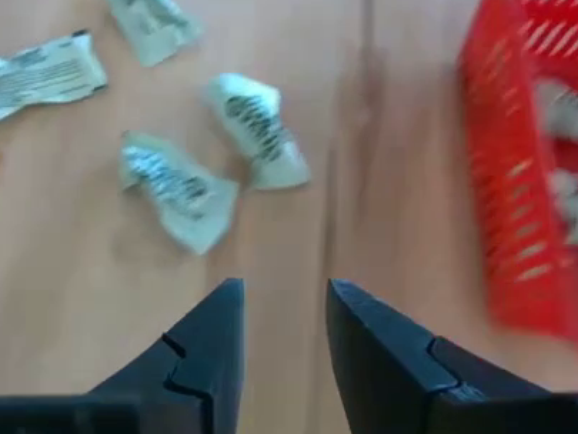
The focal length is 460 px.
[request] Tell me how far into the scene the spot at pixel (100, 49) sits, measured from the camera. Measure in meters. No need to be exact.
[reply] About 0.20 m
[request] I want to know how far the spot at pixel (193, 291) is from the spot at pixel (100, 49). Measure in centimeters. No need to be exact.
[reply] About 12 cm
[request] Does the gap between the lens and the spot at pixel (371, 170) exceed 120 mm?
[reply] Yes
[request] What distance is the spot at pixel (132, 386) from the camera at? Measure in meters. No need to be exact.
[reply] About 0.06 m
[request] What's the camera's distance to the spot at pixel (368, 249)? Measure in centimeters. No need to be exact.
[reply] About 19 cm
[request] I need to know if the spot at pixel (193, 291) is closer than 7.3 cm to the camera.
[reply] No
